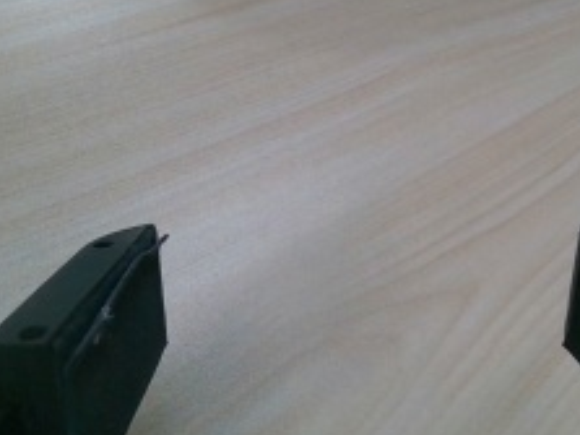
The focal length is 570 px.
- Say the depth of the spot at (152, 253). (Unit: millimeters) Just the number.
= 92
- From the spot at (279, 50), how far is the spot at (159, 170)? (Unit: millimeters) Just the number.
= 63
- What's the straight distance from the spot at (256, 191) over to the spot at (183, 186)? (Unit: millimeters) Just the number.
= 20
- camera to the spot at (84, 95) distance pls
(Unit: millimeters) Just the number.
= 161
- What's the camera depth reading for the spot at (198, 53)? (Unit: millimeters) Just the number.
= 179
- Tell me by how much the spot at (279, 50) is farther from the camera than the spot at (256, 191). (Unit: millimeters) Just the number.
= 29
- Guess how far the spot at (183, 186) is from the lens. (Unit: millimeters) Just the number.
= 155
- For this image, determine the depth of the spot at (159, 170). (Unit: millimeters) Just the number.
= 155
